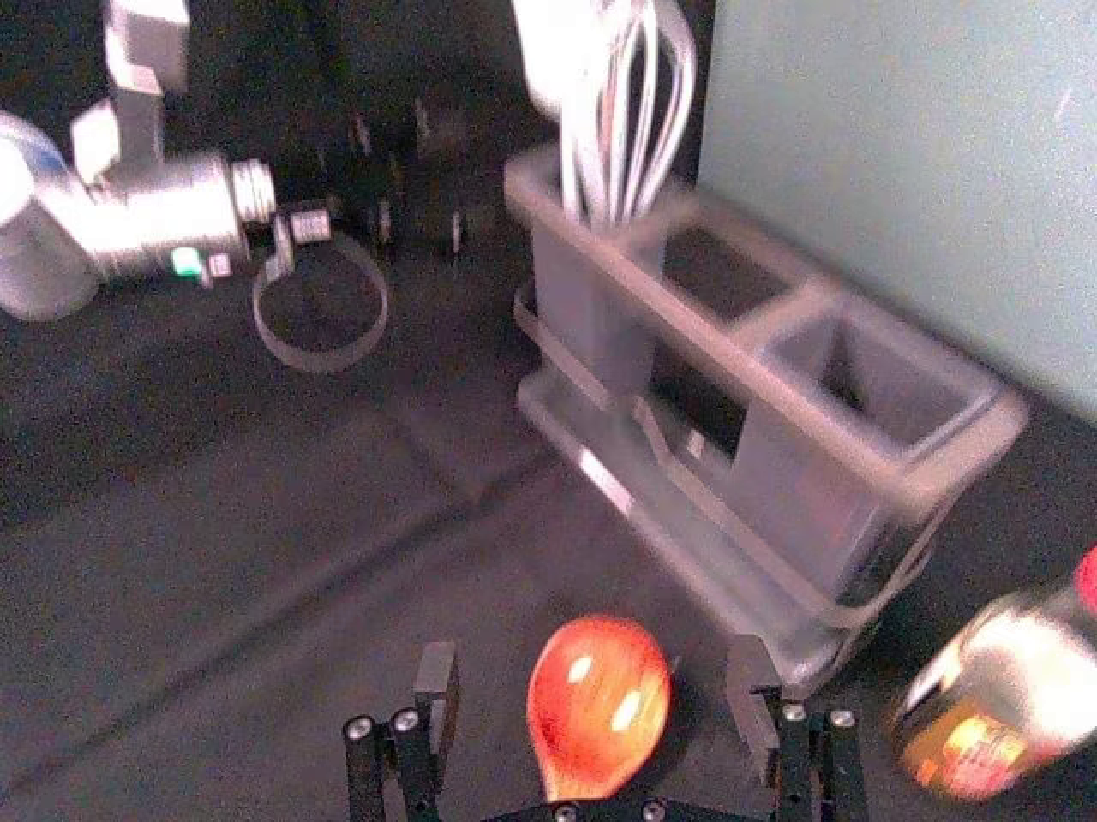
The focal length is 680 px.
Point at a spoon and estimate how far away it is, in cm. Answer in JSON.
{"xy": [597, 711], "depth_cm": 29.2}
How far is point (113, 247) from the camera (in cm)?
36.8
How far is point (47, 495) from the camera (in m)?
0.415
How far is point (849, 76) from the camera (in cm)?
74.8
